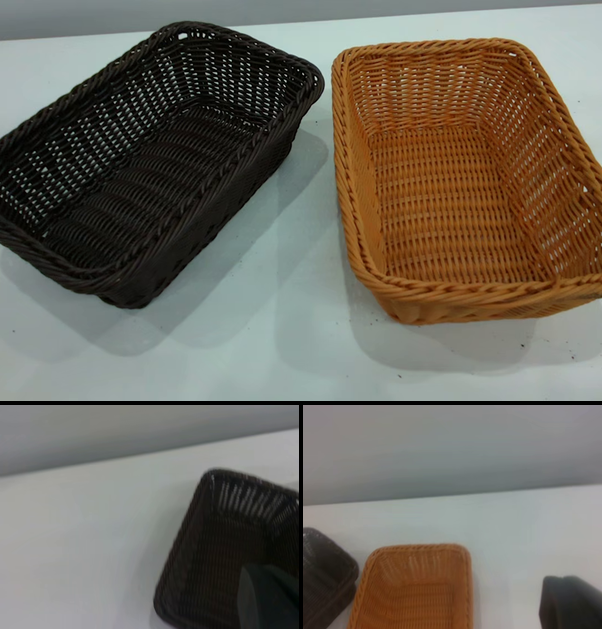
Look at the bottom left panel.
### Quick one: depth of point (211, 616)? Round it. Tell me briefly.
Depth: 0.48 m.

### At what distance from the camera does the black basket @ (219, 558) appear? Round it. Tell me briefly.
0.54 m from the camera.

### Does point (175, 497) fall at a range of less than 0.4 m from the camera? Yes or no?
No

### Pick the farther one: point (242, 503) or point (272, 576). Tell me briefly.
Point (242, 503), by depth.

